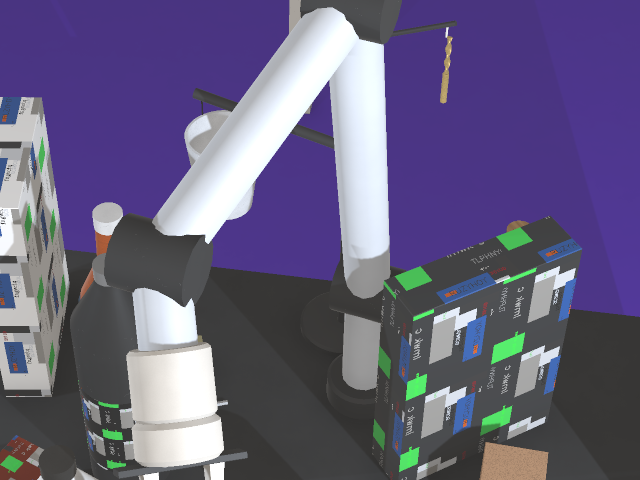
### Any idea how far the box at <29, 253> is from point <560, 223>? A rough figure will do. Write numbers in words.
six feet

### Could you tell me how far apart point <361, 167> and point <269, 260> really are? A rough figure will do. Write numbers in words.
six feet

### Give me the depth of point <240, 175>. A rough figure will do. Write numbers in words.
four feet

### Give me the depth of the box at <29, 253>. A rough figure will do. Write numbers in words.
five feet

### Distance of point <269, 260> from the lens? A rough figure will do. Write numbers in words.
ten feet

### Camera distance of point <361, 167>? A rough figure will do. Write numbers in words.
four feet

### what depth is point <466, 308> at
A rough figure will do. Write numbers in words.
five feet

